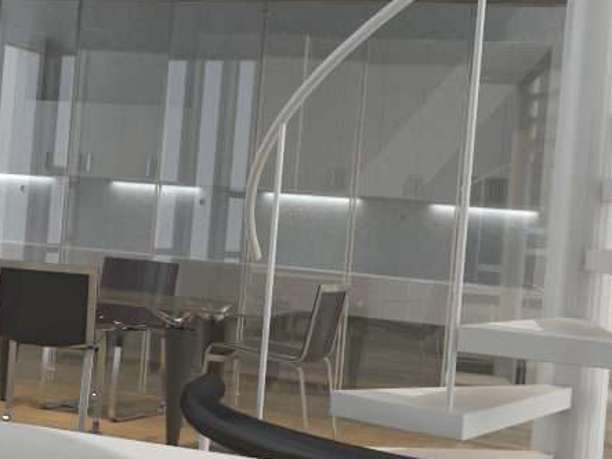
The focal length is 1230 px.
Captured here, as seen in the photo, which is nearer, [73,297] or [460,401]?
[460,401]

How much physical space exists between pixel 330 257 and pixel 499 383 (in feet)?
4.25

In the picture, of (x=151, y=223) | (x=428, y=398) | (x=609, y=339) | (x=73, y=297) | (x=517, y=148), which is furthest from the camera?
(x=151, y=223)

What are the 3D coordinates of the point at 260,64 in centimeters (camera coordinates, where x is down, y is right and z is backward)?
(-108, -30, -806)

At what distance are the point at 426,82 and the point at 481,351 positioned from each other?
5.17 meters

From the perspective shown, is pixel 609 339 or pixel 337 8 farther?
pixel 337 8

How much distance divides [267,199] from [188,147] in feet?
2.17

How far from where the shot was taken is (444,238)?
7.79 metres

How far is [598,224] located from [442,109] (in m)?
4.23

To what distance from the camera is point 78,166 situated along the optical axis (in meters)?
8.35

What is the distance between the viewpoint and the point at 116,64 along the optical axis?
27.3ft

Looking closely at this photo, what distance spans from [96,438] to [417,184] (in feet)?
18.0

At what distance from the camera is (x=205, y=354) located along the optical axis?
21.3 feet

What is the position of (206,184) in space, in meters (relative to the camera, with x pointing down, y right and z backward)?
(-0.30, -0.66, -8.16)

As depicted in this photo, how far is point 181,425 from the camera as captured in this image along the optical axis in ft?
23.4

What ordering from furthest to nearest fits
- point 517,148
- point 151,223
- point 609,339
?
1. point 151,223
2. point 517,148
3. point 609,339

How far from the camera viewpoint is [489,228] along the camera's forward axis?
7736 mm

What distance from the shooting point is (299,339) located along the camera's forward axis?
8.01 m

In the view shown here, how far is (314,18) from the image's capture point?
802cm

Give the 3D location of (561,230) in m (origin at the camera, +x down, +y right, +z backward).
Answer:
(0.00, 0.73, -3.69)

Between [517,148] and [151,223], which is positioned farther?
[151,223]

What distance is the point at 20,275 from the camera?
603 centimetres

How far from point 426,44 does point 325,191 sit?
1117 mm
